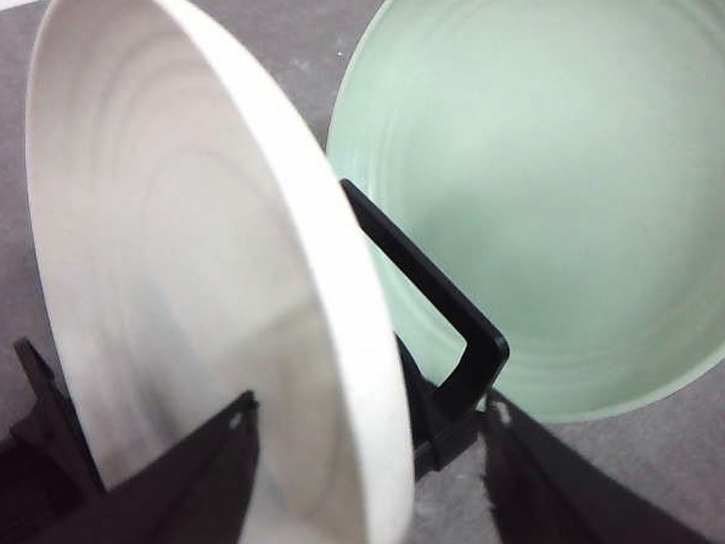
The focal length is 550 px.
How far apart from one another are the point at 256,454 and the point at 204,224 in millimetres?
81

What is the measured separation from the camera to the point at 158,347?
0.22 metres

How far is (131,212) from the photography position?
0.681 ft

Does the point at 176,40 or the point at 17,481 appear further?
the point at 17,481

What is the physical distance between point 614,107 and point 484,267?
0.09 m

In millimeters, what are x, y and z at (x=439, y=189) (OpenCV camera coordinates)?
(38, -41, 273)

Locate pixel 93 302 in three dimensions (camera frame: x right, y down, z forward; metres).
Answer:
(-0.115, 0.013, 0.239)

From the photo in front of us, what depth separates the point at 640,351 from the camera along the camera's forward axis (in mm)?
209

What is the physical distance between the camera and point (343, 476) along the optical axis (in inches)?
5.39

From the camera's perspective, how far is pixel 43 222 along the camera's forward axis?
9.06 inches

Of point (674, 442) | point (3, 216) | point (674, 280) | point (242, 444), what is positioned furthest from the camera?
point (3, 216)

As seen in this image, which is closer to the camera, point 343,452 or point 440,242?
point 343,452

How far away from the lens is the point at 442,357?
0.841 ft

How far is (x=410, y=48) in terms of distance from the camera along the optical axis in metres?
0.27

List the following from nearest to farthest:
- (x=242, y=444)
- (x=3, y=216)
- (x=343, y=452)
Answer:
(x=242, y=444), (x=343, y=452), (x=3, y=216)

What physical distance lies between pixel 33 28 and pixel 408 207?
0.36 meters

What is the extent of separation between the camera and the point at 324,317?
87mm

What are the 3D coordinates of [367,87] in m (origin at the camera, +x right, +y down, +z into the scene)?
(0.003, -0.094, 0.282)

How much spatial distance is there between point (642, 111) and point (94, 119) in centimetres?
20.4

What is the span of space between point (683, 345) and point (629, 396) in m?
0.03

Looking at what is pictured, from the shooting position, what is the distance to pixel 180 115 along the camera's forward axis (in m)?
0.16

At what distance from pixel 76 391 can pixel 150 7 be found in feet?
0.57

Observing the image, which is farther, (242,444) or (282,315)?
(282,315)
